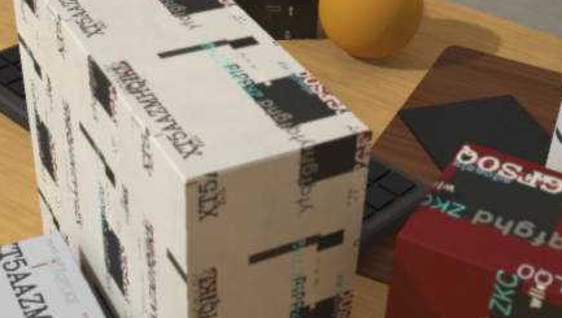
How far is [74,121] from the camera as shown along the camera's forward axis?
15.23 inches

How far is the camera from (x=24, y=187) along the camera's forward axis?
590 mm

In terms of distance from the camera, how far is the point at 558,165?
56.7cm

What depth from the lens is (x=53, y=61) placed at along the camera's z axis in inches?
15.42

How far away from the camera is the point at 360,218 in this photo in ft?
1.11

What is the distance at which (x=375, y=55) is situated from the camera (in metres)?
0.72

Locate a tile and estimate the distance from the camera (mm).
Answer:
[479,127], 657 mm

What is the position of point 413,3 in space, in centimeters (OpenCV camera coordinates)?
(9.3, -10.9, 70.2)

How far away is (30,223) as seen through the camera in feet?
1.85

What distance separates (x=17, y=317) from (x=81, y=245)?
0.05m

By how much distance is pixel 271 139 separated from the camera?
1.018 ft

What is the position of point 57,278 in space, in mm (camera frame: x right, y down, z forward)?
(-90, 48, 407)
